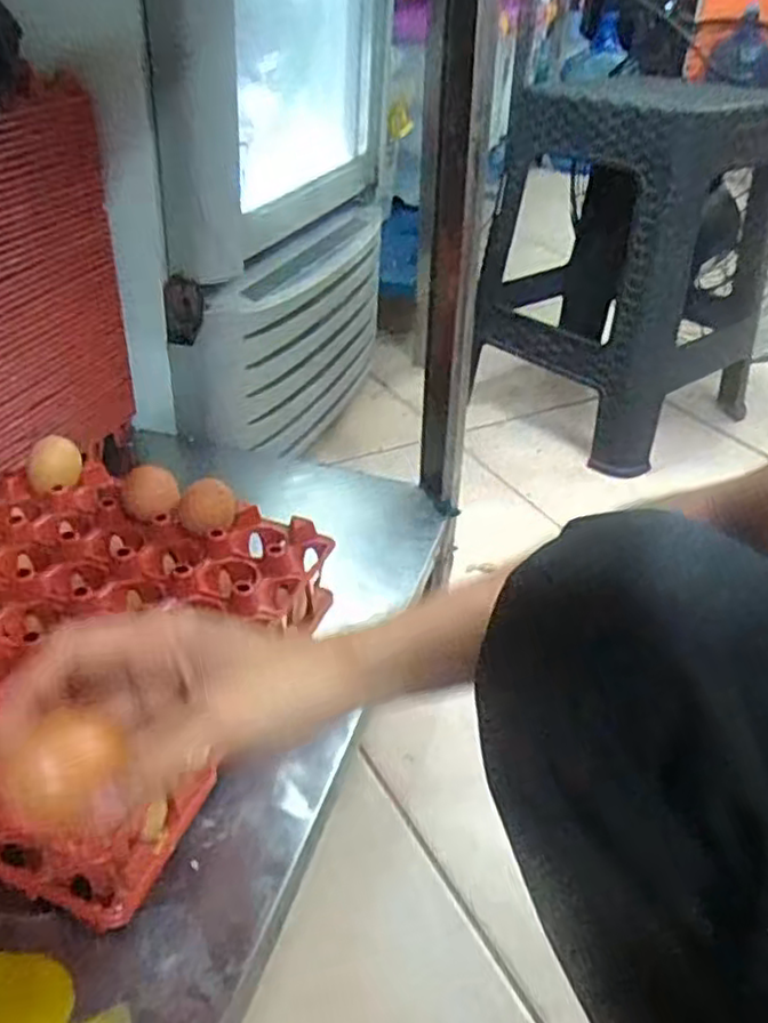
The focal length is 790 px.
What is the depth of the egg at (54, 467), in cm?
63.3
